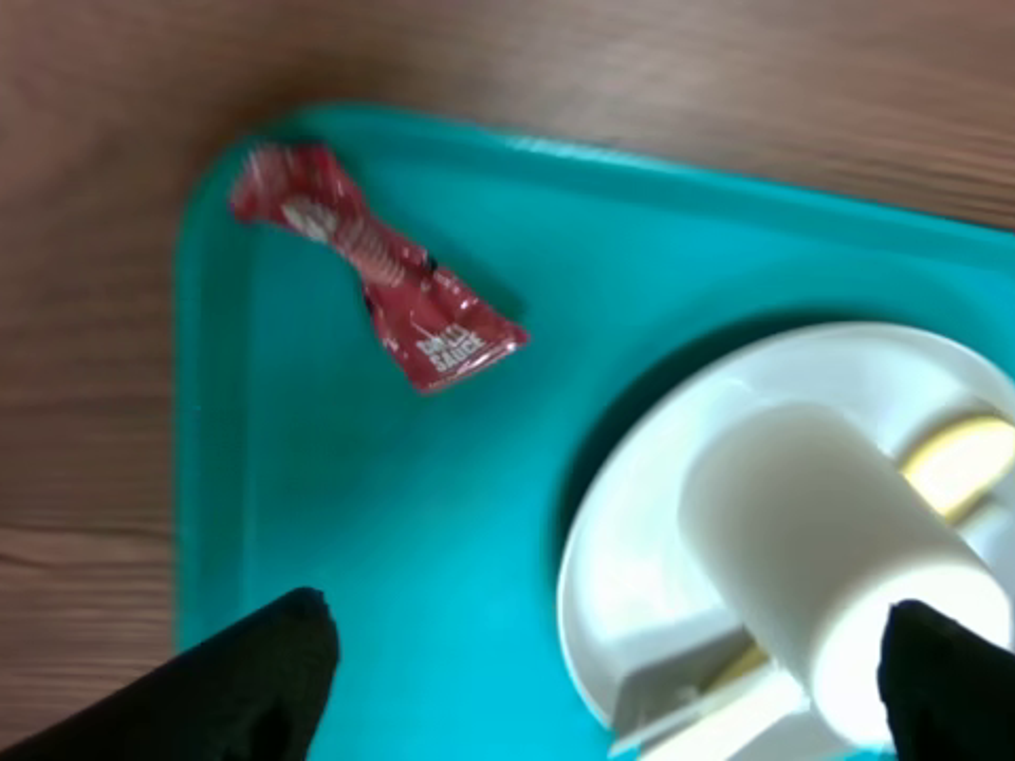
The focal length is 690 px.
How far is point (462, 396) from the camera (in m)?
0.215
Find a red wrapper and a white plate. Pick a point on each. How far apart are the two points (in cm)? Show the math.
Red wrapper: at (445, 335), depth ≈ 19.4 cm
White plate: at (891, 373), depth ≈ 23.4 cm
Difference in the image plane ≈ 14.3 cm
Depth difference = 23.4 − 19.4 = 4.0 cm
Distance = √(difference in the image plane² + depth difference²) = √(14.3² + 4.0²) = 14.8 cm
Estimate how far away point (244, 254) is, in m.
0.185
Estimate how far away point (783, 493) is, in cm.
20.1
